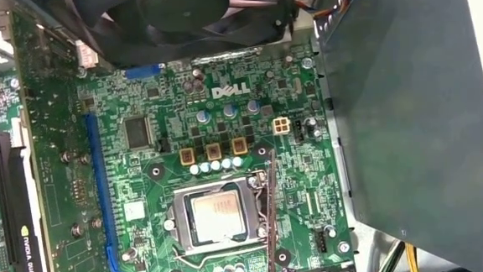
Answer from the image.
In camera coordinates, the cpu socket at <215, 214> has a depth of 0.227m.
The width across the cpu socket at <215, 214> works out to 0.057m.
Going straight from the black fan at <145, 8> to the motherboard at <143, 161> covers 0.124m.
